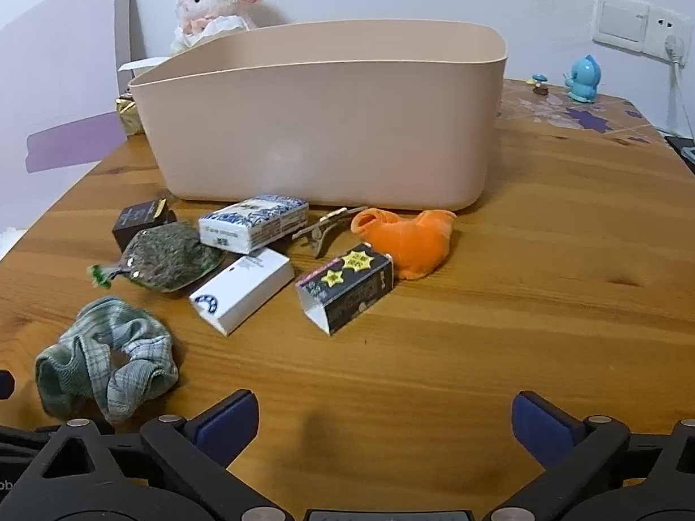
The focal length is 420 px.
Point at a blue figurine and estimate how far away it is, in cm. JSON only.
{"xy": [583, 80], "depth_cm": 50.6}
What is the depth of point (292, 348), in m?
0.23
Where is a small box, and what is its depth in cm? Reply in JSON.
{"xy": [348, 284], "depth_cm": 22.8}
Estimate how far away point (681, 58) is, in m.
0.49
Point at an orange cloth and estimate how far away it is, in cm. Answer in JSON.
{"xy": [417, 244], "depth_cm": 25.7}
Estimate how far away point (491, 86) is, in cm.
23.7
